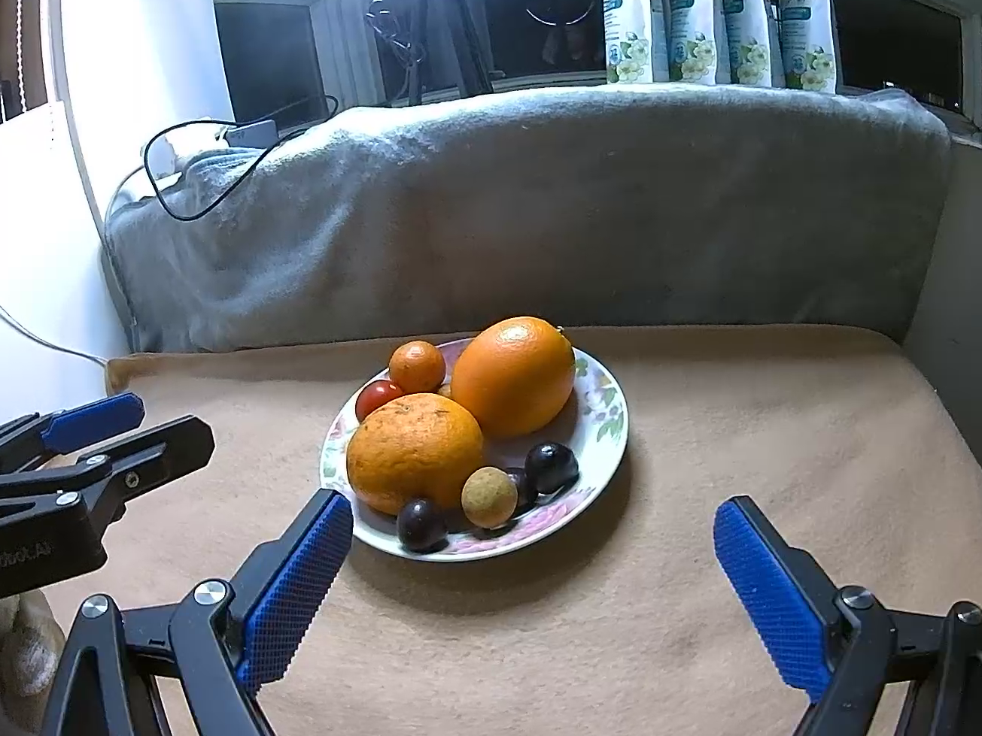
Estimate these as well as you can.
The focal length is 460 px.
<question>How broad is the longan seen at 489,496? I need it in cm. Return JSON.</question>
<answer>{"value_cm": 2.6}</answer>
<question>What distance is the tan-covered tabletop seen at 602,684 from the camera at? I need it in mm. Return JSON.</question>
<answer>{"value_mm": 158}</answer>
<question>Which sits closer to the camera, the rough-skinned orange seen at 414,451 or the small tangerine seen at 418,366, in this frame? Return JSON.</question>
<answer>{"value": "rough-skinned orange"}</answer>
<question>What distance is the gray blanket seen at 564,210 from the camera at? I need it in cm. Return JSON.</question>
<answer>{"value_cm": 29.1}</answer>
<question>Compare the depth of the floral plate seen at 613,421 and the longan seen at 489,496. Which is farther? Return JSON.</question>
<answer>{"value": "floral plate"}</answer>
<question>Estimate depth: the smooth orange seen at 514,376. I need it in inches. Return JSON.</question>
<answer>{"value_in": 9.7}</answer>
